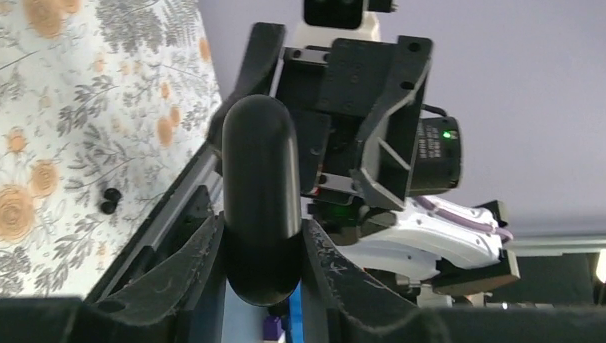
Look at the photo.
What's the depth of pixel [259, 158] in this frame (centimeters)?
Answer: The distance between the lens and pixel [259, 158] is 12.6 cm.
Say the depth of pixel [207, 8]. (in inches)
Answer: Pixel [207, 8] lies at roughly 28.1 in from the camera.
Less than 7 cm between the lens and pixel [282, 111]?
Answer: no
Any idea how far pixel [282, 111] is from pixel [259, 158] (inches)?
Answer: A string stretched from pixel [282, 111] to pixel [259, 158] would measure 0.7 in.
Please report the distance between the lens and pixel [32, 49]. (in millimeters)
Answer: In camera coordinates, pixel [32, 49] has a depth of 329 mm.
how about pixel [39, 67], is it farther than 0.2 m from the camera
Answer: yes
